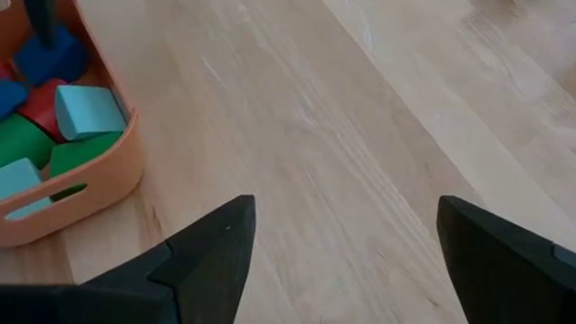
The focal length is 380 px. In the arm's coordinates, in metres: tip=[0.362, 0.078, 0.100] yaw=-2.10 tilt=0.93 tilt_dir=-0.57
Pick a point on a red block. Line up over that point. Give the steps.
Red block: pixel (36, 110)
Going straight down, the gripper lands at: (321, 289)
Error right in the picture ~ -0.165 m
Error up in the picture ~ 0.086 m
Picture right, in the arm's axes = (cos(yaw), sin(yaw)) = (cos(-2.10), sin(-2.10)) = (-0.505, -0.863)
Picture up, in the arm's axes = (-sin(yaw), cos(yaw)) = (0.863, -0.505)
Move = error right * picture right + error up * picture up = -0.165 * (-0.505, -0.863) + 0.086 * (0.863, -0.505) = (0.158, 0.099) m
New position = tip + move = (0.362, 0.078) + (0.158, 0.099) = (0.520, 0.177) m
Distance to move = sqrt(0.158**2 + 0.099**2) = 0.186 m
Lined up to begin with (within 0.02 m)? 0.186 >= 0.02, so no
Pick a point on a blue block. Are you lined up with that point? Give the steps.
Blue block: pixel (44, 64)
Going straight down, the gripper lands at: (321, 289)
Error right in the picture ~ -0.173 m
Error up in the picture ~ 0.122 m
Picture right, in the arm's axes = (cos(yaw), sin(yaw)) = (cos(-2.10), sin(-2.10)) = (-0.505, -0.863)
Picture up, in the arm's axes = (-sin(yaw), cos(yaw)) = (0.863, -0.505)
Move = error right * picture right + error up * picture up = -0.173 * (-0.505, -0.863) + 0.122 * (0.863, -0.505) = (0.193, 0.088) m
New position = tip + move = (0.362, 0.078) + (0.193, 0.088) = (0.555, 0.166) m
Distance to move = sqrt(0.193**2 + 0.088**2) = 0.212 m
Lined up (within 0.02 m)? 0.212 >= 0.02, so no
